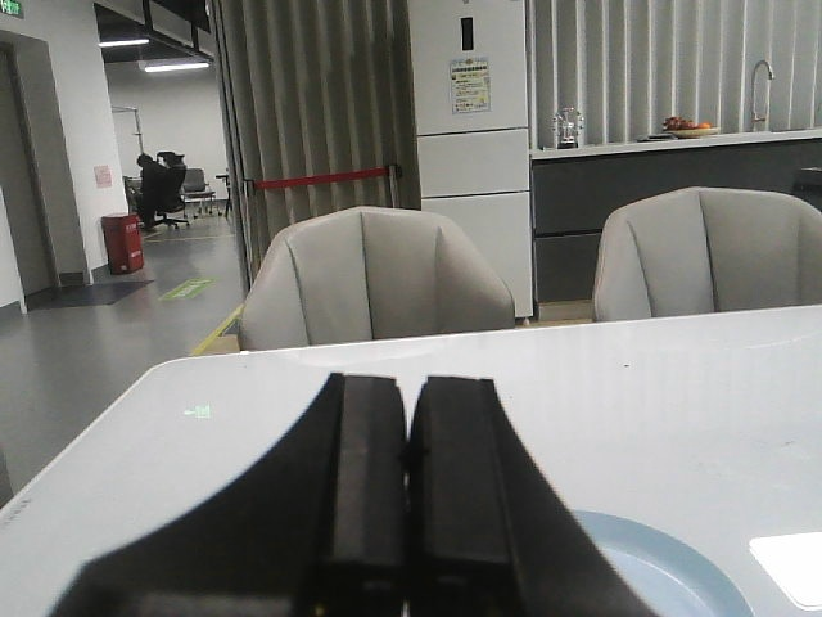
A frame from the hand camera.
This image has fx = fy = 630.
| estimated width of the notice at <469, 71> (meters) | 0.196 |
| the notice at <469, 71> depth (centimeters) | 321.2 |
